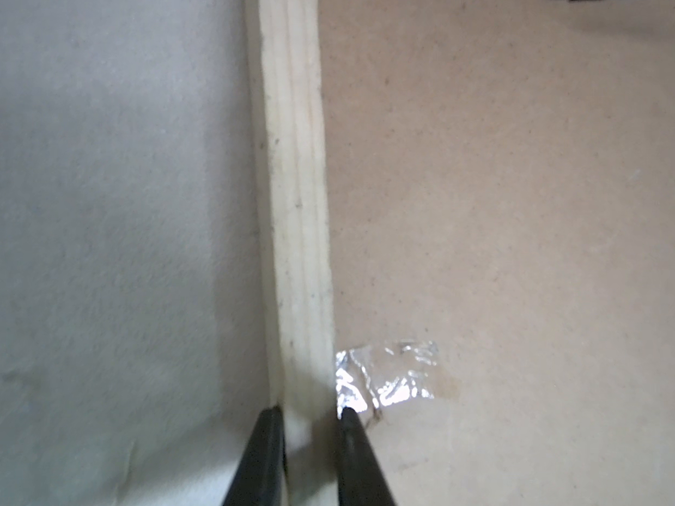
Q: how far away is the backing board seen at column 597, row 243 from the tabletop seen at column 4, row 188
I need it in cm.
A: about 19.1 cm
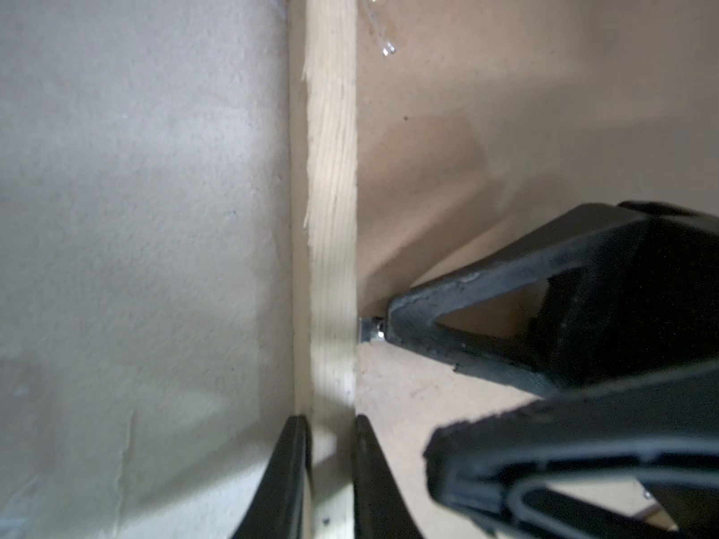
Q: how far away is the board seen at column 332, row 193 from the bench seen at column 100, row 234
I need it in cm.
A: about 6.3 cm
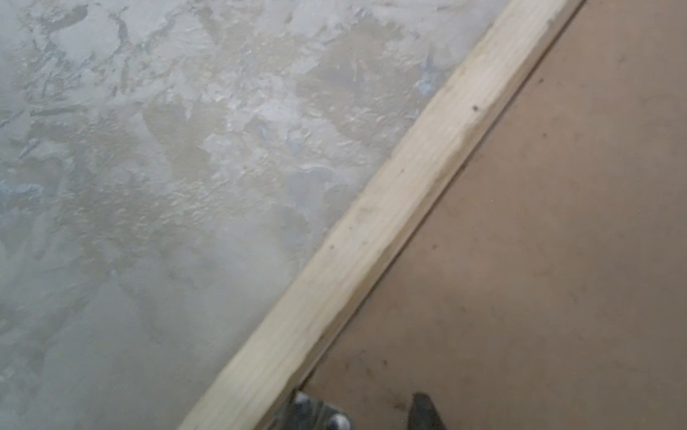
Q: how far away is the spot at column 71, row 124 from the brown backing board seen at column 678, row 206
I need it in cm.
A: about 20.7 cm
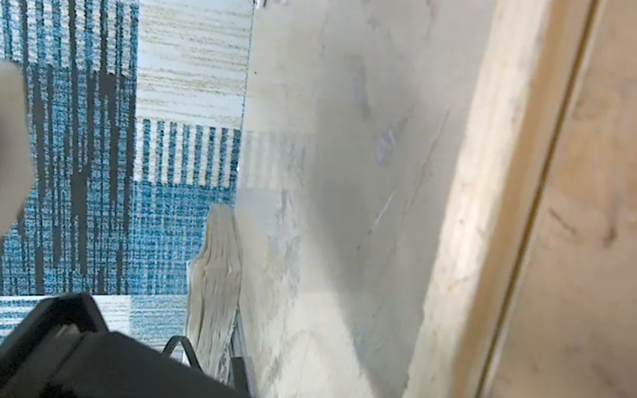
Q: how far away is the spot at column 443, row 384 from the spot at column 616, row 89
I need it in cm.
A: about 5.9 cm
